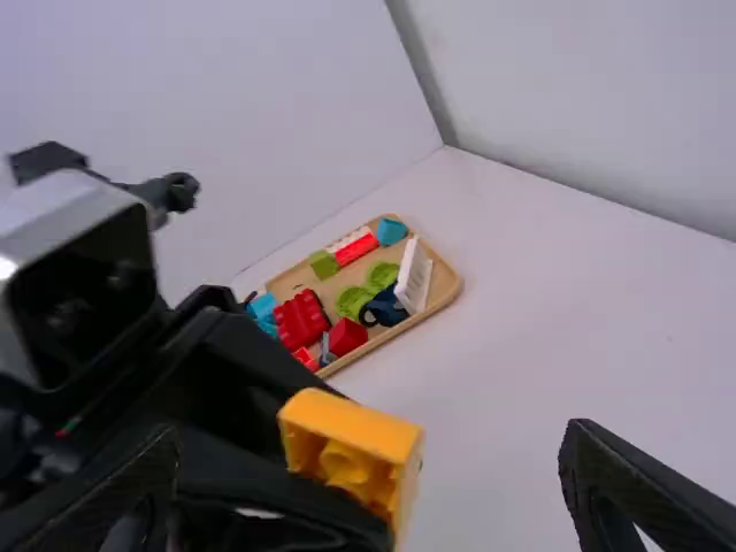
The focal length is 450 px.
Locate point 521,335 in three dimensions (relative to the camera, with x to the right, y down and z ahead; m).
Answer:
(0.136, 0.048, 0.402)

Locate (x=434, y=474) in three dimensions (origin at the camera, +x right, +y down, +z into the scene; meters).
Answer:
(0.048, 0.145, 0.337)

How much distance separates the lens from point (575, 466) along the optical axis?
0.291ft

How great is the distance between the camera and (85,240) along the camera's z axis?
110 millimetres

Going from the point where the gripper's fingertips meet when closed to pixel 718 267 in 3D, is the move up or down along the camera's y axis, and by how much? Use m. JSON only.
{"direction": "up", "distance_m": 0.046}

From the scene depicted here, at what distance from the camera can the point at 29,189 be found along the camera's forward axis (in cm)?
11.3

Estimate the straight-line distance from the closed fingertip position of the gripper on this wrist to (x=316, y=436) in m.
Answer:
0.027

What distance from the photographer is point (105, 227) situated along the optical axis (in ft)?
0.375

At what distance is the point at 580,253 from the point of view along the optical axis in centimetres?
45.0

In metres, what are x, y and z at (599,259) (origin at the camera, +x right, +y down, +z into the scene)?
(0.221, -0.021, 0.431)

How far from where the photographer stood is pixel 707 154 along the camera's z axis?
382mm

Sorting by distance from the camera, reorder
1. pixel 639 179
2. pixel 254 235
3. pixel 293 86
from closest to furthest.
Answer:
pixel 639 179
pixel 293 86
pixel 254 235

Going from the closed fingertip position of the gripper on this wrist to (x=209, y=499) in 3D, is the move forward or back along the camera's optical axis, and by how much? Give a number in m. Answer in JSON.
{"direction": "forward", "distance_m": 0.024}

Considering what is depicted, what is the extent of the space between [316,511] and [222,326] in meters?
0.075

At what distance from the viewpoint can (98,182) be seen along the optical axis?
121mm

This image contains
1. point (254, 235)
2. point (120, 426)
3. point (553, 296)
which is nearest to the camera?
point (120, 426)

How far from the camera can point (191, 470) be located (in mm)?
118

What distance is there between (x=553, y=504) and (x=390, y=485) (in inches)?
8.73

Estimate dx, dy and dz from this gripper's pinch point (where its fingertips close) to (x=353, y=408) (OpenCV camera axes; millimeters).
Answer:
(-5, -3, 19)

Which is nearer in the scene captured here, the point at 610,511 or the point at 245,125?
the point at 610,511

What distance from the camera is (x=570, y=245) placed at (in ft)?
1.529

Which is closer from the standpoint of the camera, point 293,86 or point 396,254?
point 396,254

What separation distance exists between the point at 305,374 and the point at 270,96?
0.664 meters

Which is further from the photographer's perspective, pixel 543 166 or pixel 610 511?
pixel 543 166

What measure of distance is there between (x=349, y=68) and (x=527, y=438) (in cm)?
63.6

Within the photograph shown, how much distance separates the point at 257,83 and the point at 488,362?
564 mm

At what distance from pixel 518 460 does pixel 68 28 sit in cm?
75.0
